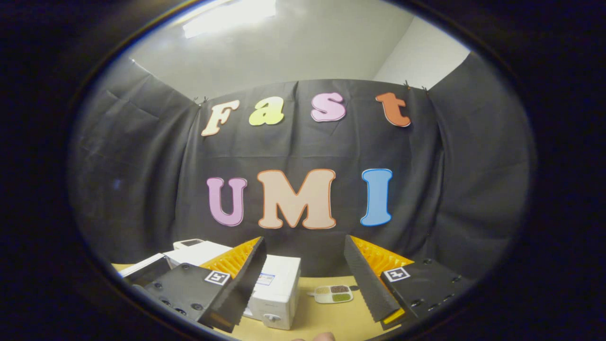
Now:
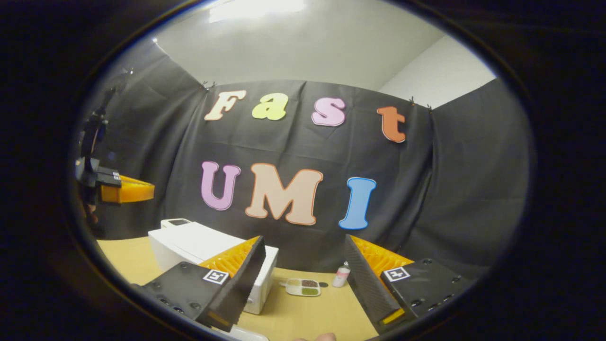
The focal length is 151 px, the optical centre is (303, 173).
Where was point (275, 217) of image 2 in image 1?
[292, 225]
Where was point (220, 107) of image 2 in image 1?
[215, 121]
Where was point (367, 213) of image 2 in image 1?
[388, 206]
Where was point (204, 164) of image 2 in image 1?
[209, 181]
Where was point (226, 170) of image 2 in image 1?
[232, 184]
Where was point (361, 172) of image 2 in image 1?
[374, 163]
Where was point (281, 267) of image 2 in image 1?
[307, 276]
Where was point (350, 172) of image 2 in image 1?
[363, 164]
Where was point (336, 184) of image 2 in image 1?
[351, 180]
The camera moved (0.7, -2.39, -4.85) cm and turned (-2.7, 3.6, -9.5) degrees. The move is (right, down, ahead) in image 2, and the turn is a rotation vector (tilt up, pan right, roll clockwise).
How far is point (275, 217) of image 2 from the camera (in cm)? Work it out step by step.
Same point in image 1: (292, 225)
Lens distortion: too large to triangulate
Depth by eye ≈ 70.3 cm
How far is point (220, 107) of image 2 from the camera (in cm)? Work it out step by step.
Same point in image 1: (215, 121)
Lens distortion: too large to triangulate
Depth by eye ≈ 78.2 cm
